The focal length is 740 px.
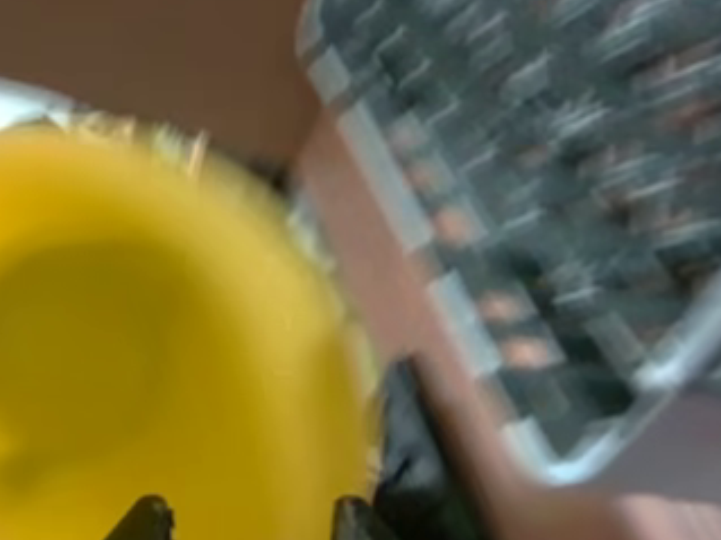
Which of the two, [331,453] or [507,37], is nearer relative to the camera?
[331,453]

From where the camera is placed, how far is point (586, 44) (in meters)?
0.43

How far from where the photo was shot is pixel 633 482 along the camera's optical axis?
11.72 inches

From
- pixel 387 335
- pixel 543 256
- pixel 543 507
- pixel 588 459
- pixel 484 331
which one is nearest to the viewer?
pixel 588 459

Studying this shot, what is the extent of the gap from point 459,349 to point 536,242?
0.480 ft

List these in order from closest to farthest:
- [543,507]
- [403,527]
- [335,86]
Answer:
[543,507], [403,527], [335,86]

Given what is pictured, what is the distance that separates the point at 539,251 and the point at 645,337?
88 millimetres

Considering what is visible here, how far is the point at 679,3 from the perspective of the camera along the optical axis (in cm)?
38.6

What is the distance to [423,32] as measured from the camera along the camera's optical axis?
53.8 cm

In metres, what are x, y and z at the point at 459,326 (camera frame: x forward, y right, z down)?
(0.374, 0.048, 0.028)

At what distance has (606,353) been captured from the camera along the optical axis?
0.36 metres

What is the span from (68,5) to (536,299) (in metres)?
0.57

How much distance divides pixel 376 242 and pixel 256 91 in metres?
0.26

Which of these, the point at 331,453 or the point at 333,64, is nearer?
the point at 331,453

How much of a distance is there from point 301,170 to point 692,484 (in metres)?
0.64

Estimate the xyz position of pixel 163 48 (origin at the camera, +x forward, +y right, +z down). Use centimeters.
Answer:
(76.4, -21.1, -23.8)

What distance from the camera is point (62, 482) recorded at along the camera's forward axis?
0.446ft

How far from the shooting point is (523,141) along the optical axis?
446mm

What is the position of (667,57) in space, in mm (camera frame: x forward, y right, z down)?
(386, 150, -105)

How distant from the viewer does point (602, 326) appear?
1.205 feet

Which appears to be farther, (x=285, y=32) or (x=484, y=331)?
(x=285, y=32)

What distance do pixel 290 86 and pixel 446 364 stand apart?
411 millimetres

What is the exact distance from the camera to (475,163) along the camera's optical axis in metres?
0.47
